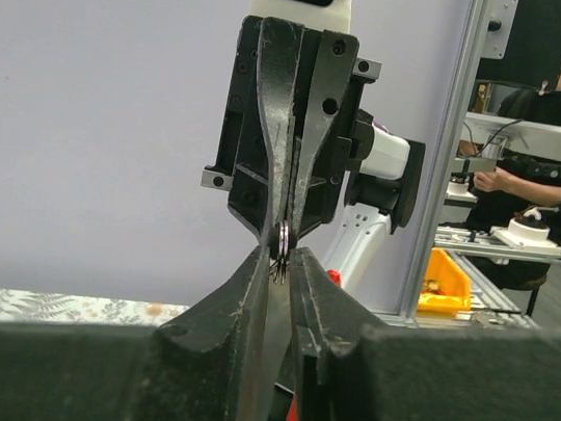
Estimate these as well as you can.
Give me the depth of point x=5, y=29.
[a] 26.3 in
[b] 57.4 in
a

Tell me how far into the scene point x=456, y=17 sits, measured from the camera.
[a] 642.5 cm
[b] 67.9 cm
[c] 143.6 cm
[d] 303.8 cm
b

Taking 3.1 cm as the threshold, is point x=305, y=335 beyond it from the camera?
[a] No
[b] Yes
b

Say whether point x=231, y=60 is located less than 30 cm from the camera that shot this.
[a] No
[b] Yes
a

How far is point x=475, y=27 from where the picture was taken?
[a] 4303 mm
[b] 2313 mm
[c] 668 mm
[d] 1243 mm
c

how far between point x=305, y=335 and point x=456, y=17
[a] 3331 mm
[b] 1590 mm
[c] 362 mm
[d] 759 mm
d

